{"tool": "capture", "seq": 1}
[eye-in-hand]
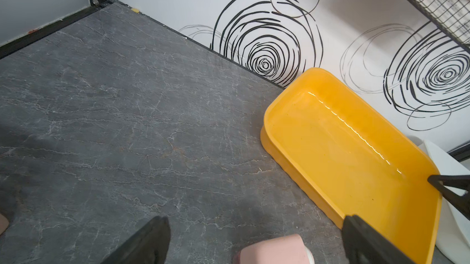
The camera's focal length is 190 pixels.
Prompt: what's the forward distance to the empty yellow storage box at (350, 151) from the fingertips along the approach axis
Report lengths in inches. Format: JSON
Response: {"value_in": 11.7}

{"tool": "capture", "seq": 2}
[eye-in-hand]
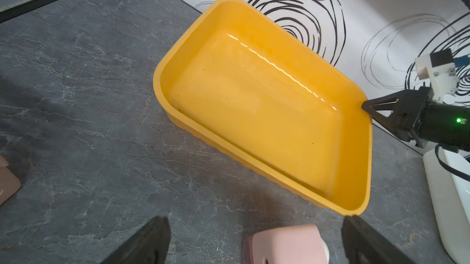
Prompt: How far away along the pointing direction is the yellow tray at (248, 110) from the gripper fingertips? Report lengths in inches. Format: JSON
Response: {"value_in": 9.1}

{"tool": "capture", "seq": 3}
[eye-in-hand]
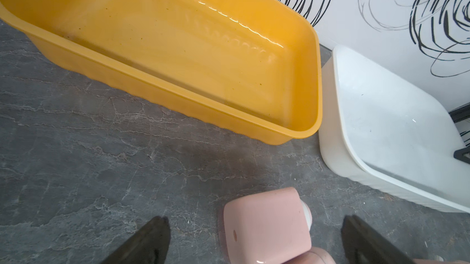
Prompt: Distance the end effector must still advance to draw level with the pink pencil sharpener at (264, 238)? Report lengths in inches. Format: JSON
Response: {"value_in": 1.2}

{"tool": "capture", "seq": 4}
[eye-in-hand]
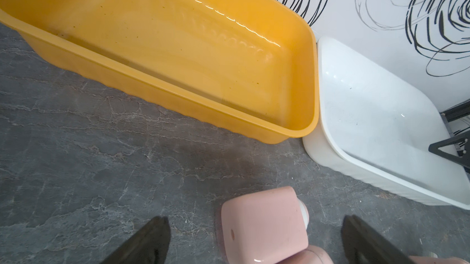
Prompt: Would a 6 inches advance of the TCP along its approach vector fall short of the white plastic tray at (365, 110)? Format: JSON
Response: {"value": true}

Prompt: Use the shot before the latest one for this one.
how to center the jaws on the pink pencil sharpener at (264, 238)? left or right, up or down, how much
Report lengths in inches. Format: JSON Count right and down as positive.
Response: {"right_in": 0.3, "down_in": 2.4}

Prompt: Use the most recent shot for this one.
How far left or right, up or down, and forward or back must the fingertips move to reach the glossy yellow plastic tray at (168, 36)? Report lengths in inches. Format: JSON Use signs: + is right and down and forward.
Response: {"right_in": -5.2, "down_in": -2.5, "forward_in": 9.8}

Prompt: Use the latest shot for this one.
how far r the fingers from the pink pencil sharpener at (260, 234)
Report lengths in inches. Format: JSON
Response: {"value_in": 2.7}

